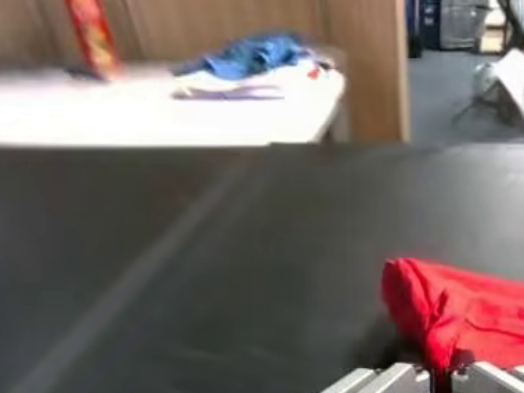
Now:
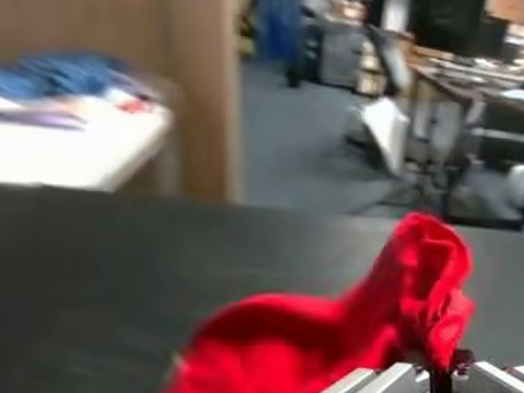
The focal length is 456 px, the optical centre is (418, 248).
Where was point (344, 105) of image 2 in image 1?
[469, 67]
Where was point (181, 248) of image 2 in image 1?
[413, 184]
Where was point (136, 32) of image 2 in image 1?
[299, 12]
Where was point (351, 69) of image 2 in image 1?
[472, 29]
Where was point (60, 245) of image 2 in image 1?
[310, 188]
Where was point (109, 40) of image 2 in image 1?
[279, 24]
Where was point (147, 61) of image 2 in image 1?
[310, 38]
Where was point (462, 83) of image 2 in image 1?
out of view
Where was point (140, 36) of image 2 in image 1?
[303, 15]
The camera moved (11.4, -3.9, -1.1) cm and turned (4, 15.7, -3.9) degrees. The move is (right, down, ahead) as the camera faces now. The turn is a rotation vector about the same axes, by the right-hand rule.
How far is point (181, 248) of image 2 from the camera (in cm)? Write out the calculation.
Same point in image 1: (413, 184)
Lens distortion: small
Without the rotation = (413, 184) rotated by (-4, -15.7, 3.9) degrees = (289, 210)
Shift in x = 289 - 181 = 108 px
Pixels from centre = 289 - 418 = -129 px
Depth = (focal length × move right - pixels from centre × move ahead) / shift = (456 × 11.4 - (-129) × (-1.1)) / 108 = (5198.4 - 141.9) / 108 = 5056.5 / 108 = 46.8 cm
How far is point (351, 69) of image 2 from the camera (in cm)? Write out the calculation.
Same point in image 1: (472, 29)
Lens distortion: small
Without the rotation = (472, 29) rotated by (-4, -15.7, 3.9) degrees = (360, 67)
Shift in x = 360 - 351 = 9 px, too small to triangulate
Depth by eye ≈ 583.4 cm
